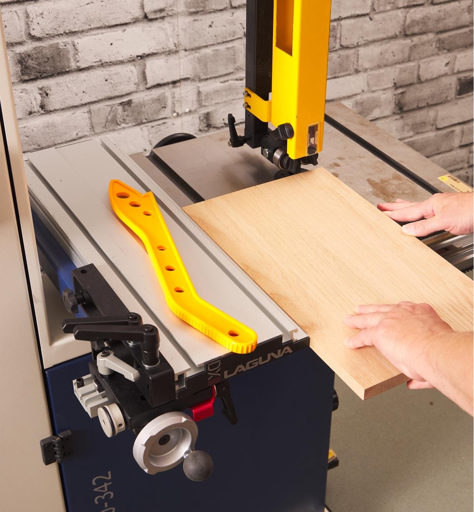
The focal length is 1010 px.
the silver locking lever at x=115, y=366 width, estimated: 2 cm
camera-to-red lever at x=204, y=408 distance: 125 cm
